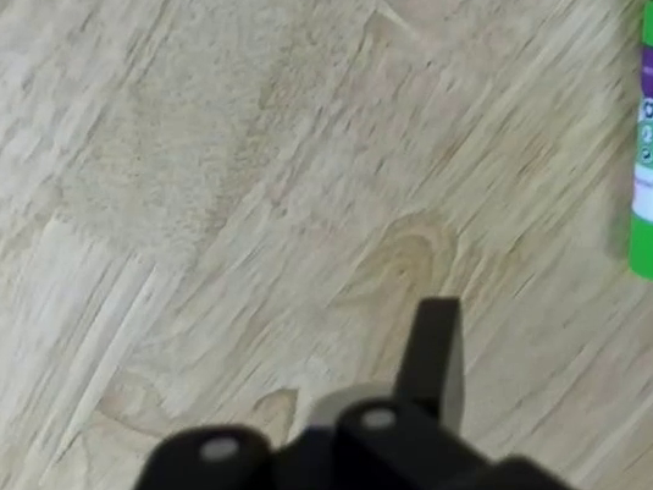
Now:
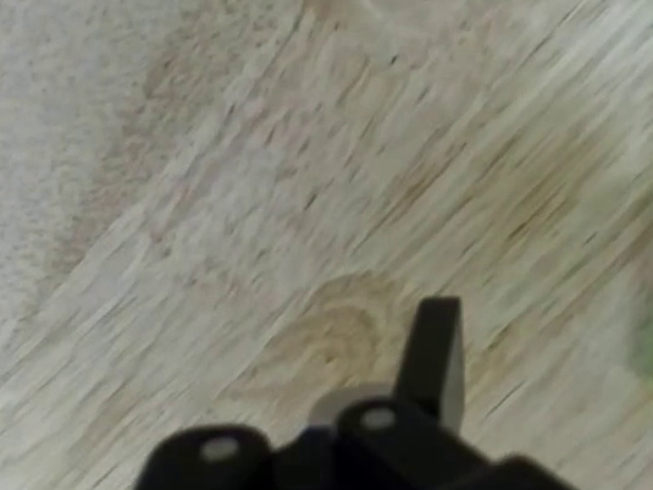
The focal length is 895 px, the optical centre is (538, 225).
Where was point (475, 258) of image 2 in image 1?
[495, 192]
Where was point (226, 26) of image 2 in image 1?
[311, 54]
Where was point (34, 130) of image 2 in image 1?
[185, 139]
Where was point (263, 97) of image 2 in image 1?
[341, 99]
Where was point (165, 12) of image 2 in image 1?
[269, 49]
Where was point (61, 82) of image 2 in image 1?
[201, 105]
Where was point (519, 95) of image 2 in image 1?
[516, 78]
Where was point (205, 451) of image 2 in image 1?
on the gripper
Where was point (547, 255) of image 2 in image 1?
[544, 184]
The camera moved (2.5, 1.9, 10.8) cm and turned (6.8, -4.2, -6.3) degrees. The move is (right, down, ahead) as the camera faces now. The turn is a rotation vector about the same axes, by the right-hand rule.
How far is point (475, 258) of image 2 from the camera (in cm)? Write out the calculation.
In image 1: (495, 192)
Lens distortion: small
Corrected for the turn = (495, 192) rotated by (-6.8, 4.2, 6.3) degrees = (559, 297)
Shift in x = 559 − 475 = 84 px
Pixels from centre = 559 − 538 = 21 px
Depth = (focal length × move right − pixels from centre × move ahead) / shift = (895 × 2.5 − 21 × 10.8) / 84 = (2237.5 − 226.8) / 84 = 2010.7 / 84 = 23.9 cm
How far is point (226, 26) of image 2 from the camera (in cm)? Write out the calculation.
In image 1: (311, 54)
Lens distortion: small
Corrected for the turn = (311, 54) rotated by (-6.8, 4.2, 6.3) degrees = (396, 144)
Shift in x = 396 − 226 = 170 px
Pixels from centre = 396 − 538 = -142 px
Depth = (focal length × move right − pixels from centre × move ahead) / shift = (895 × 2.5 − (-142) × 10.8) / 170 = (2237.5 − (-1533.6)) / 170 = 3771.1 / 170 = 22.2 cm
